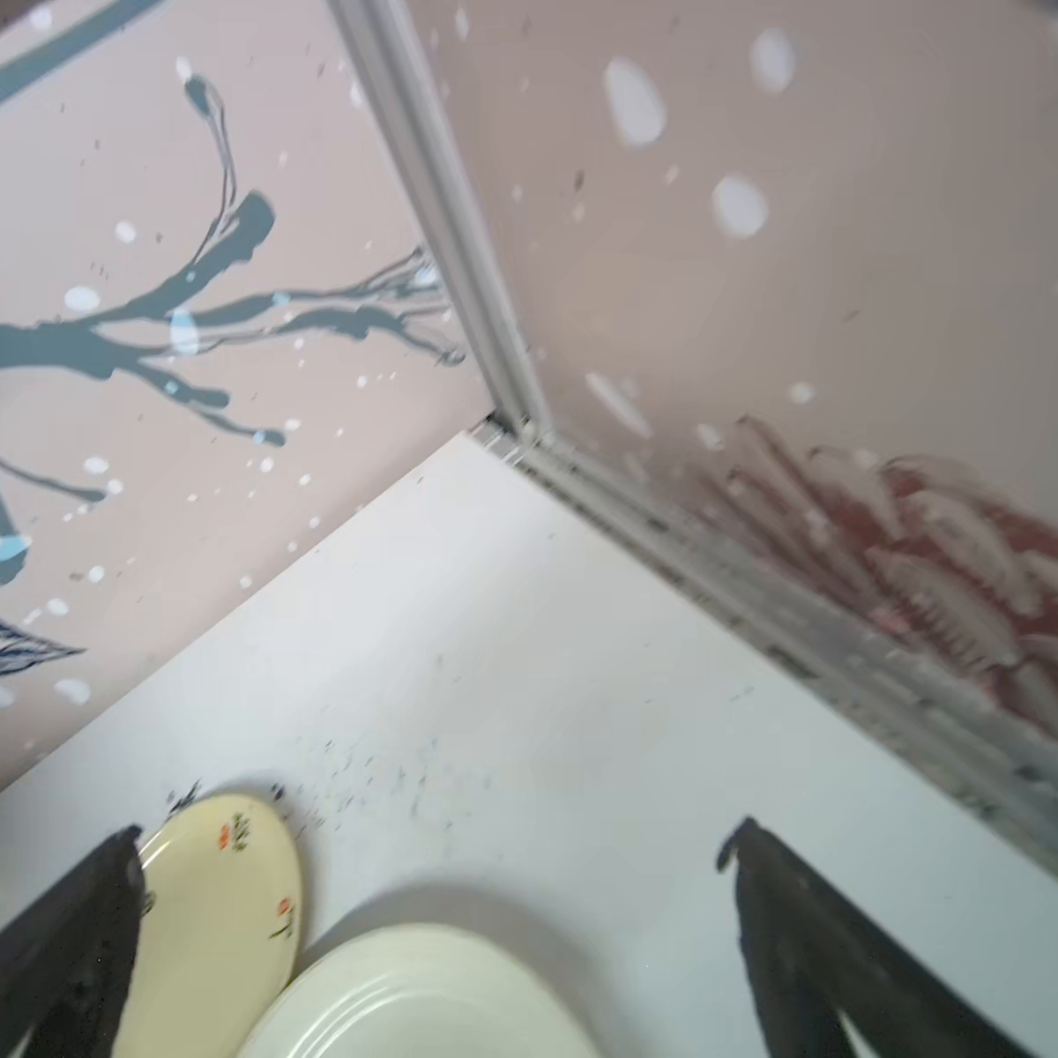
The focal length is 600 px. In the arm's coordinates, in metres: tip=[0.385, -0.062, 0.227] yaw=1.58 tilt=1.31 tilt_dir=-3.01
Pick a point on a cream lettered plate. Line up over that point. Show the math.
Cream lettered plate: pixel (223, 872)
Where the gripper would land: (671, 1051)
Error right in the picture ≈ -0.240 m
Error up in the picture ≈ 0.094 m
Picture right, in the arm's axes = (cos(yaw), sin(yaw)) = (cos(1.58), sin(1.58)) = (-0.009, 1.000)
Picture up, in the arm's axes = (-sin(yaw), cos(yaw)) = (-1.000, -0.009)
Move = error right × picture right + error up × picture up = -0.240 × (-0.009, 1.000) + 0.094 × (-1.000, -0.009) = (-0.092, -0.241) m
Target = tip + move = (0.385, -0.062) + (-0.092, -0.241) = (0.293, -0.303) m
Length of the move = √((-0.092)² + (-0.241)²) = 0.258 m
Lined up before moving (within 0.02 m)? 0.258 ≥ 0.02, so no
